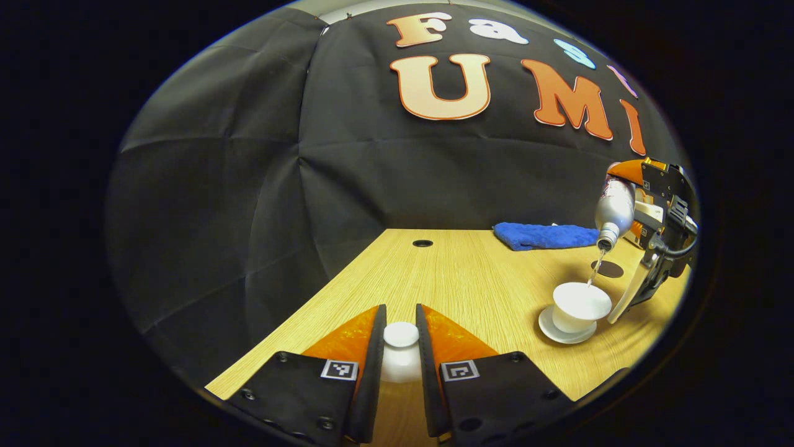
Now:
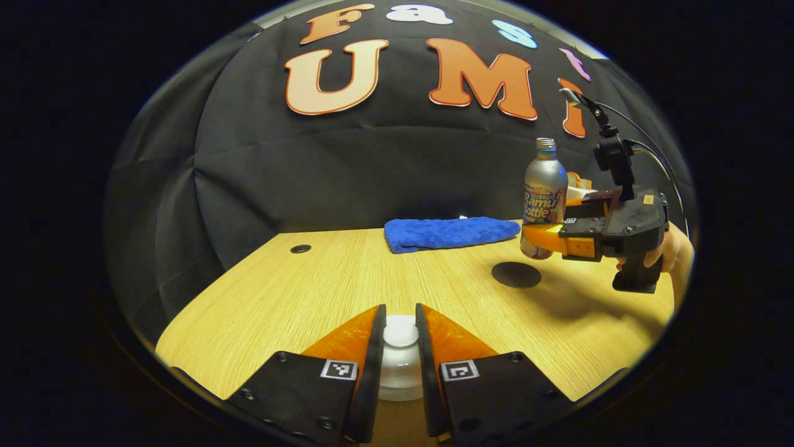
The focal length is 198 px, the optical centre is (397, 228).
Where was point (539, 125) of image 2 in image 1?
[614, 145]
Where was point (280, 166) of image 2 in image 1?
[399, 164]
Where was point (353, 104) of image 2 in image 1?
[472, 115]
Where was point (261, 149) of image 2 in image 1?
[377, 145]
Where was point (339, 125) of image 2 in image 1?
[458, 132]
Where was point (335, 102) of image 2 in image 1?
[453, 110]
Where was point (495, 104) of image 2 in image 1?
[582, 125]
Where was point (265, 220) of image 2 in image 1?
[375, 214]
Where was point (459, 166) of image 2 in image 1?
[556, 179]
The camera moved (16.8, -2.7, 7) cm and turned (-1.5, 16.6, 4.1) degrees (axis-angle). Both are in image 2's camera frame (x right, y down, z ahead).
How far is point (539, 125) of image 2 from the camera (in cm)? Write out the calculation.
Match in image 1: (614, 145)
Lens distortion: too large to triangulate
Depth by eye ≈ 41.4 cm
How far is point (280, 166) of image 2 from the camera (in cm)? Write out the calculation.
Match in image 1: (399, 164)
Lens distortion: too large to triangulate
Depth by eye ≈ 48.9 cm
